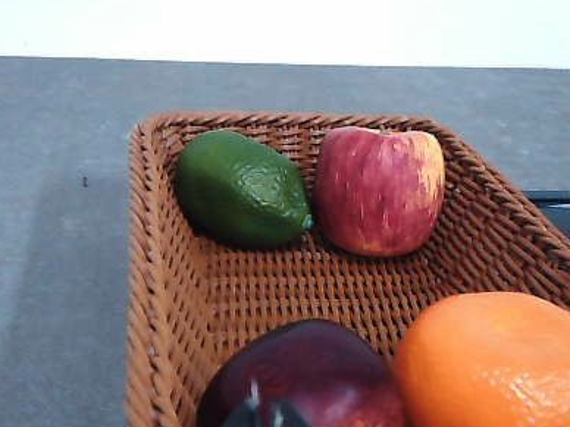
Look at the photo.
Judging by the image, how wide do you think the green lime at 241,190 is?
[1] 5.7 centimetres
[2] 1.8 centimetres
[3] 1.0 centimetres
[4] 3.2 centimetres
1
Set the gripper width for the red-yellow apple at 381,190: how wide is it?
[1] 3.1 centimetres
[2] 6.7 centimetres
2
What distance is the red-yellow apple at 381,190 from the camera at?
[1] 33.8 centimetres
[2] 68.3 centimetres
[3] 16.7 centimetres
1
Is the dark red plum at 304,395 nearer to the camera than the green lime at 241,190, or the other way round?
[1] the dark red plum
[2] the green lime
1
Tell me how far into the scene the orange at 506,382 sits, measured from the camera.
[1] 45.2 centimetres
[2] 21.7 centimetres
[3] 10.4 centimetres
2
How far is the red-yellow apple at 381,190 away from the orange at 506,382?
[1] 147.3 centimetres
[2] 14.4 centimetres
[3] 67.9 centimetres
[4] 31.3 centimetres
2
